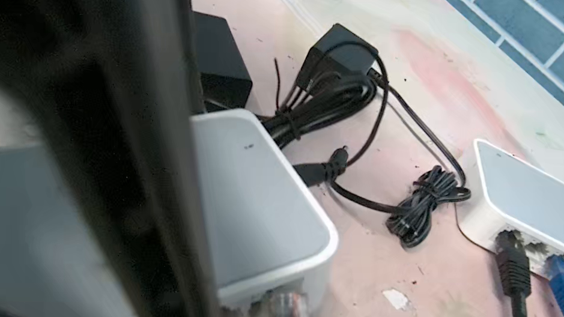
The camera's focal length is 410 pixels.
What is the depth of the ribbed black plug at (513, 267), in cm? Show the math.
Physical size ≈ 3.5 cm
Opposite edges: (506, 230), (519, 297)
Size in the image = √((519 - 506)² + (297 - 230)²) = 68 px
Distance = focal length × physical size / size in the image = 410 × 3.5 / 68 = 21.1 cm
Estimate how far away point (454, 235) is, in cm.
22.6
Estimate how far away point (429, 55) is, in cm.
37.7
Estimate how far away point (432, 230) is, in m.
0.22
